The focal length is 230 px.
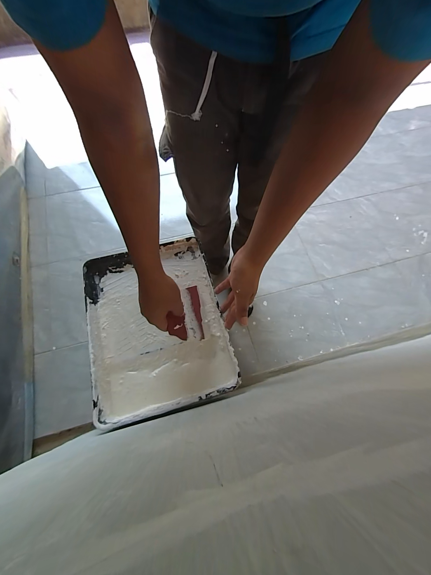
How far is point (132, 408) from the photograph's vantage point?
47.0cm

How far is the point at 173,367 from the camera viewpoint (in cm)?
50.6

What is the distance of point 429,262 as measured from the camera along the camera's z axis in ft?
3.644

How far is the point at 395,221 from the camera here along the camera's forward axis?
47.04 inches

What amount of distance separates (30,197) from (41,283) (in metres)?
0.468

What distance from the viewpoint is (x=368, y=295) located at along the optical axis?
106.2 cm

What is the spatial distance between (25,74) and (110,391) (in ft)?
6.730

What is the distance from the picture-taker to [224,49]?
0.340 metres

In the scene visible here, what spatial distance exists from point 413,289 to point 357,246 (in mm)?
312

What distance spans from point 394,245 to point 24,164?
1894mm

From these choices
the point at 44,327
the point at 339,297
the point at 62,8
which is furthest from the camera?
the point at 339,297

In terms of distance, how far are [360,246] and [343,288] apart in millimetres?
252

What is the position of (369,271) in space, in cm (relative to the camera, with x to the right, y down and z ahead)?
(73.2, -7.5, 110.4)

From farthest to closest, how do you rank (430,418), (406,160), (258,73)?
1. (406,160)
2. (258,73)
3. (430,418)

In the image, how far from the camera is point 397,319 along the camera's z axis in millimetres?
1021

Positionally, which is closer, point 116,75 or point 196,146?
point 116,75

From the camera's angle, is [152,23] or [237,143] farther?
[237,143]

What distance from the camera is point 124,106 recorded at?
29.4 cm

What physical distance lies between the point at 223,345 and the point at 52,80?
2.184 m

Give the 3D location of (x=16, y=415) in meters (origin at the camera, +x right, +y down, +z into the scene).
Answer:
(-0.614, 0.395, 0.717)

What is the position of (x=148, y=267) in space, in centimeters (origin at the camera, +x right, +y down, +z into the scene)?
(-11.4, -3.4, 39.8)

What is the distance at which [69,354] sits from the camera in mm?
920

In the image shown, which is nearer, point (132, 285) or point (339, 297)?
point (132, 285)
